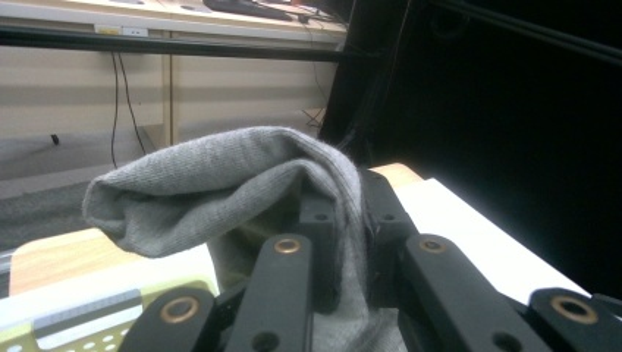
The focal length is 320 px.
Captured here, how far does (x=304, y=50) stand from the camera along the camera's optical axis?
1230 millimetres

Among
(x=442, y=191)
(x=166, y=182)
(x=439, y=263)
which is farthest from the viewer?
(x=442, y=191)

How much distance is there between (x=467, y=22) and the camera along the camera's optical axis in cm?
128.1

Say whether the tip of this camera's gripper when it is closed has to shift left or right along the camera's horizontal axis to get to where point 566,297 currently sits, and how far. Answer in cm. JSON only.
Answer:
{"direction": "right", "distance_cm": 3.7}

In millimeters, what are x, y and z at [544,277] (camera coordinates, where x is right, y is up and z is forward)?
(434, -190, 581)

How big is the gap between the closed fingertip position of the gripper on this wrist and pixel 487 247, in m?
0.62

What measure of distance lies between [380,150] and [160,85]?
3.686ft

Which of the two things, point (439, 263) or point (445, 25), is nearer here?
point (439, 263)

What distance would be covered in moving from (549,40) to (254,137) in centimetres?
131.7

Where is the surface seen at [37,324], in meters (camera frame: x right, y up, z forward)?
(-0.223, -0.123, 0.259)

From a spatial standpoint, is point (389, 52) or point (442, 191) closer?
point (442, 191)

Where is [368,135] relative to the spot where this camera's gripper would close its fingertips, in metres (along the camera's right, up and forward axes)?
(0.312, 0.223, 1.623)

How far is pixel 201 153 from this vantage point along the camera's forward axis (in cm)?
9.4

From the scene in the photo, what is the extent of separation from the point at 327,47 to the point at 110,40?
1.11 metres

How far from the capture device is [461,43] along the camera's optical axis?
1307mm

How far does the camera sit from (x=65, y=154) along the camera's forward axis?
4.873ft

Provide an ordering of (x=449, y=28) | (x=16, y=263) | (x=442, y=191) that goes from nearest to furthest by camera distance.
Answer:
(x=16, y=263)
(x=442, y=191)
(x=449, y=28)

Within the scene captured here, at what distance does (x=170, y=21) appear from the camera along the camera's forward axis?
1.21 m

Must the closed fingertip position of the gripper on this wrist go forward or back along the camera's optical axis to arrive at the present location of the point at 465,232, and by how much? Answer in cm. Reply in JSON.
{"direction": "forward", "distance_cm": 52.5}

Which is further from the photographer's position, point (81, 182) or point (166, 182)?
point (81, 182)

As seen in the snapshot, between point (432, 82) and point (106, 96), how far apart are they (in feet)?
4.52

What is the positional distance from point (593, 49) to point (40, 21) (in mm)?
1745

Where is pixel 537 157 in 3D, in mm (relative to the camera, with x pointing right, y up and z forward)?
(794, 62, 1097)

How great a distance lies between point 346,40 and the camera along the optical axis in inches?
60.18

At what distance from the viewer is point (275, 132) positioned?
0.09m

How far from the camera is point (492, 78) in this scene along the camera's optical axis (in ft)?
3.98

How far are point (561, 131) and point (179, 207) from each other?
1282mm
